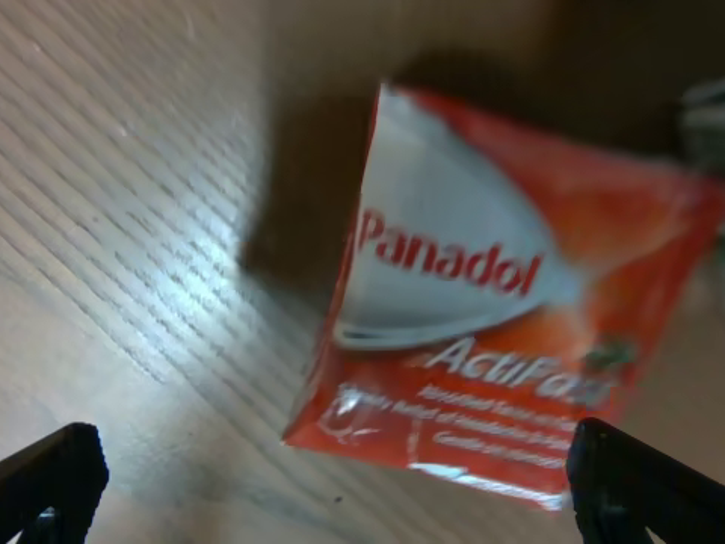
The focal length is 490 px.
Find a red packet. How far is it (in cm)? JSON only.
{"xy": [529, 239], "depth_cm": 9.3}
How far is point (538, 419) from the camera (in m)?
0.105
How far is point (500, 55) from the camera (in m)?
0.115
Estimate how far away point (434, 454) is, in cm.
10.9
